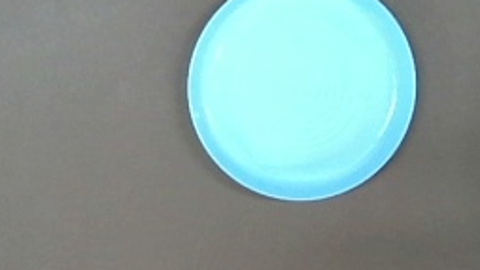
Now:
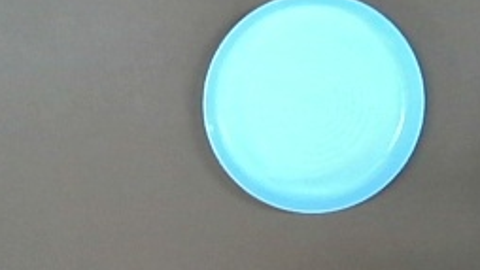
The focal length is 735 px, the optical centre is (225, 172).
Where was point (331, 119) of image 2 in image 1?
[320, 104]
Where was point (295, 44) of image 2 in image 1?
[282, 26]
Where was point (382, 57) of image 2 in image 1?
[372, 38]
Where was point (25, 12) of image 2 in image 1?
out of view
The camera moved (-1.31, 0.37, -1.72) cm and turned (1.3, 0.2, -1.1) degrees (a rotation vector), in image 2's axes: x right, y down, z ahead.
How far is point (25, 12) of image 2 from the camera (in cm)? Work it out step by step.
Same point in image 1: out of view, so can't triangulate
Depth ~ 63.5 cm
